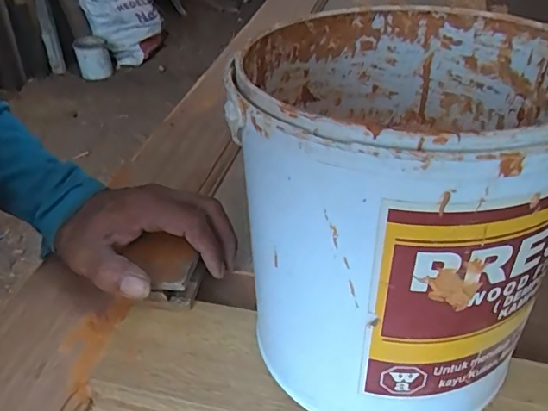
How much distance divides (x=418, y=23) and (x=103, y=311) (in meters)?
0.304

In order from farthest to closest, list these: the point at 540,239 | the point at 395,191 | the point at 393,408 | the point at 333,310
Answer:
the point at 393,408
the point at 333,310
the point at 540,239
the point at 395,191

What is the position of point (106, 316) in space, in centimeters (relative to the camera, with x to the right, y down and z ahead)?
(-12.7, 8.5, 36.9)

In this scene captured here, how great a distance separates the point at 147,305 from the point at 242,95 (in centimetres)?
21.9

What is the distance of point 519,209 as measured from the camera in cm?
18.7

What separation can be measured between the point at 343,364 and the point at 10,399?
0.748 feet

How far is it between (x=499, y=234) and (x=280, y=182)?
0.305ft

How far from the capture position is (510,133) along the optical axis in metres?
0.167

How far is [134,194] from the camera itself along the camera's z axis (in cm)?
38.7

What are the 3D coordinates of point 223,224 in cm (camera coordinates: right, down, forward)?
(-4.0, 1.6, 39.0)

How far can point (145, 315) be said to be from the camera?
0.368m

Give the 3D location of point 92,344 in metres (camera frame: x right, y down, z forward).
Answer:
(-0.131, 0.101, 0.350)

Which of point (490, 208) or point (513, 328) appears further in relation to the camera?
point (513, 328)

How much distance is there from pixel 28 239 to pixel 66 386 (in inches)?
66.79

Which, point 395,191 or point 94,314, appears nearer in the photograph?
point 395,191

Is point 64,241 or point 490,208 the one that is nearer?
point 490,208

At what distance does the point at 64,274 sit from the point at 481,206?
34.6 cm

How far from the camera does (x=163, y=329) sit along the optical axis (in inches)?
14.14

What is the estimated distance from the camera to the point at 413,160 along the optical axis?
166 mm

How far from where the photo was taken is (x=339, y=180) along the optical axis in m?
0.185

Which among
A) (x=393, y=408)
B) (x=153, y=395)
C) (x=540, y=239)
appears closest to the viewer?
(x=540, y=239)

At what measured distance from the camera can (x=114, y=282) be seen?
0.340 meters

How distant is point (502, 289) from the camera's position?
215mm
